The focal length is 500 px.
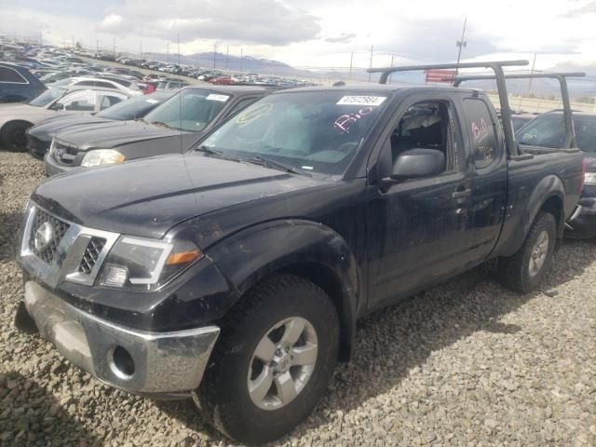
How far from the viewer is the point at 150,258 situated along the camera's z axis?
203cm

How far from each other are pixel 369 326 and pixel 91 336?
2239 mm

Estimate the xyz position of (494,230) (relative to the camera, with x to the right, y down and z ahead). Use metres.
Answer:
(1.54, 0.05, 3.92)

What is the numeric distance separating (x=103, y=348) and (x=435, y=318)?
9.00ft

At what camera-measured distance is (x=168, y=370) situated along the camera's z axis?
201 cm

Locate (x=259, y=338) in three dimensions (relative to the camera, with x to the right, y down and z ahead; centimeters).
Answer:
(-17, 51, 223)

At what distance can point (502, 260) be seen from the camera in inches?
181

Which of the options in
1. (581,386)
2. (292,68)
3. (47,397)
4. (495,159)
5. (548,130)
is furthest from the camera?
(292,68)

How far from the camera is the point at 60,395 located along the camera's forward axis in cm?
268

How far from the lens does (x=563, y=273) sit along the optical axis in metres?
5.42

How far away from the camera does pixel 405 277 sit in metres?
3.19

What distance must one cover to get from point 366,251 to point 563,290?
10.1 feet

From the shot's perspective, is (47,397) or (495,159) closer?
(47,397)

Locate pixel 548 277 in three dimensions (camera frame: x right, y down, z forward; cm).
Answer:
(266, 57, 529)

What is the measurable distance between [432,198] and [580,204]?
13.2 feet

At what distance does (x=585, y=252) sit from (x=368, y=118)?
460cm

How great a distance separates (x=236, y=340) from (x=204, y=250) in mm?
414

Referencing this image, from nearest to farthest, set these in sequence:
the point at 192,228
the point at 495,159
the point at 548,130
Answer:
1. the point at 192,228
2. the point at 495,159
3. the point at 548,130

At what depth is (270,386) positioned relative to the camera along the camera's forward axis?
2414 millimetres

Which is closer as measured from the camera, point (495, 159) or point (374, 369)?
point (374, 369)

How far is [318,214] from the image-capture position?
2557 millimetres

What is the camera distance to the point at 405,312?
13.4 ft

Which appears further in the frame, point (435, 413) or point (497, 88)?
point (497, 88)
